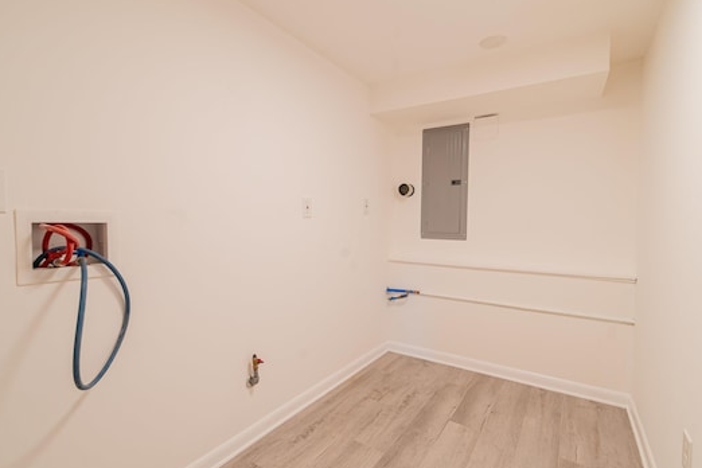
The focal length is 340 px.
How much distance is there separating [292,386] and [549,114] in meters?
2.61

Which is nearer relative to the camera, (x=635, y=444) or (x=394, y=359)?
(x=635, y=444)

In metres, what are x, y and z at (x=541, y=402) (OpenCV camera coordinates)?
(1.26, 1.11, 2.30)

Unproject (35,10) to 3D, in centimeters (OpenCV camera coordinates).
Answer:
(-99, -70, 104)

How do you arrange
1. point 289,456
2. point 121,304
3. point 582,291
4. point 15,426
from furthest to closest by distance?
point 582,291, point 289,456, point 121,304, point 15,426

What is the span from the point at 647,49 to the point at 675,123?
39.0 inches

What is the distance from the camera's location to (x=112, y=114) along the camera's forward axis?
1.24 metres

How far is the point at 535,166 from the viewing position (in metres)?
2.58

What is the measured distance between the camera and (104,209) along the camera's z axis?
124 cm

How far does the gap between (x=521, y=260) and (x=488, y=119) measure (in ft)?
3.74

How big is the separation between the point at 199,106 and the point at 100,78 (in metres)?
0.39

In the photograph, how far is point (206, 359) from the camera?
5.29 ft

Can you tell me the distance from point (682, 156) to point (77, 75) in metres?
2.27

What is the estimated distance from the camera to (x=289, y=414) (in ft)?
6.83

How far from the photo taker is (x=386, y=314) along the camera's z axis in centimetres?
315

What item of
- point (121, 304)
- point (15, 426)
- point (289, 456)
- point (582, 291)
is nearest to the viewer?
point (15, 426)

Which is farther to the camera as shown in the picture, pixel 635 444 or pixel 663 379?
pixel 635 444

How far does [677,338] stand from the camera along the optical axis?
135cm

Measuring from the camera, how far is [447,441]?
1892 millimetres

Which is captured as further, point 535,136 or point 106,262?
point 535,136

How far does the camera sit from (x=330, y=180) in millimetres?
2368

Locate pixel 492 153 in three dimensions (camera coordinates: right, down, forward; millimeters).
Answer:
(1132, -644, 2723)

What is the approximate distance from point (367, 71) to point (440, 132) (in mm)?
834
